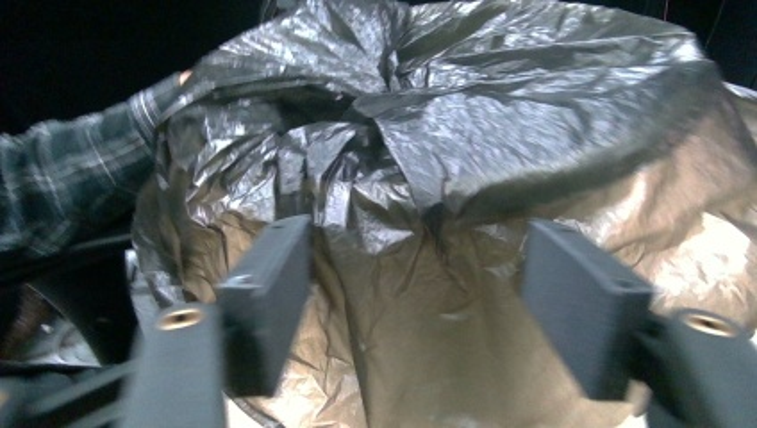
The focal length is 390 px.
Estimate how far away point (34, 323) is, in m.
1.202
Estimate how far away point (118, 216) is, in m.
0.428
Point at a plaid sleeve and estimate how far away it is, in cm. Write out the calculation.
Pixel: (77, 164)
Opposite edges: (73, 122), (108, 221)
Apparent span = √((108 − 73)² + (221 − 122)²) = 105 px
Real span ≈ 10.7 cm
Distance = focal length × real span / apparent span = 390 × 10.7 / 105 = 39.7 cm
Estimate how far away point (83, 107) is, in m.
1.080
